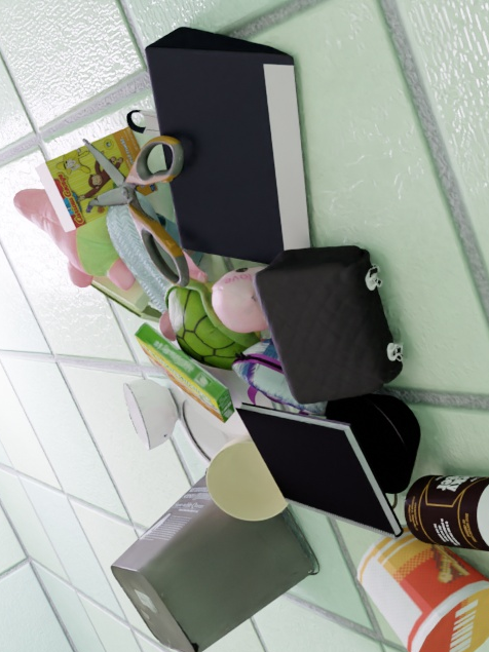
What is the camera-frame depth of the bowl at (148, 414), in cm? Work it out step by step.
Edges: (137, 379), (162, 444)
True size across the view ≈ 10.9 cm
Size in pixels = √((162 - 137)² + (444 - 379)²) = 70 px
Focal length ≈ 940 px
Distance from the camera = focal length · true size / size in pixels = 940 · 10.9 / 70 = 146.4 cm
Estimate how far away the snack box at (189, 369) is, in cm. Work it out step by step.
Edges: (136, 331), (234, 413)
True size across the view ≈ 16.2 cm
Size in pixels = √((234 - 136)² + (413 - 331)²) = 128 px
Distance from the camera = focal length · true size / size in pixels = 940 · 16.2 / 128 = 119.0 cm
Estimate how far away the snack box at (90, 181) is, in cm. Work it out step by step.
Edges: (44, 189), (140, 144)
True size across the view ≈ 13.5 cm
Size in pixels = √((140 - 44)² + (189 - 144)²) = 106 px
Distance from the camera = focal length · true size / size in pixels = 940 · 13.5 / 106 = 119.7 cm
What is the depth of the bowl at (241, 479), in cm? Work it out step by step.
Edges: (227, 445), (268, 519)
True size across the view ≈ 11.5 cm
Size in pixels = √((268 - 227)² + (519 - 445)²) = 85 px
Distance from the camera = focal length · true size / size in pixels = 940 · 11.5 / 85 = 127.2 cm
